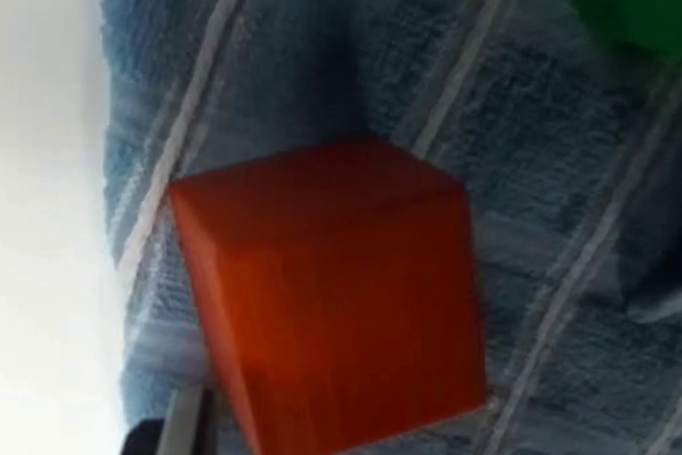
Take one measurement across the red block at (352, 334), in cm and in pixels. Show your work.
Real size ~ 6.4 cm
Opposite edges: (305, 149), (379, 439)
Apparent size = sqrt((379 - 305)**2 + (439 - 149)**2) = 299 px
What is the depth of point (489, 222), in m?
0.23
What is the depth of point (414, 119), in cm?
21.2
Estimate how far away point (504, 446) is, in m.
0.26
